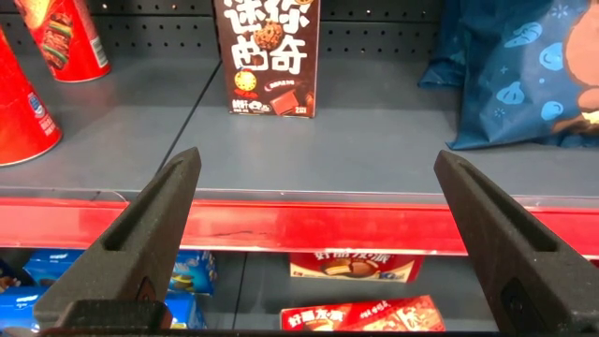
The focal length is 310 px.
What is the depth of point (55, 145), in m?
0.288
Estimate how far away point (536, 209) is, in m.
0.230
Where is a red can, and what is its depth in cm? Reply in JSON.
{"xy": [59, 22], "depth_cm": 34.6}
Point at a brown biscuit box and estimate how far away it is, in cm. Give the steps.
Location: (267, 27)
Opposite edges: (222, 58), (316, 58)
Span in pixels = 316 - 222 = 94 px
True span ≈ 9.2 cm
Depth = focal length × true span / span in pixels = 310 × 9.2 / 94 = 30.3 cm
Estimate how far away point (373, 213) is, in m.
0.229
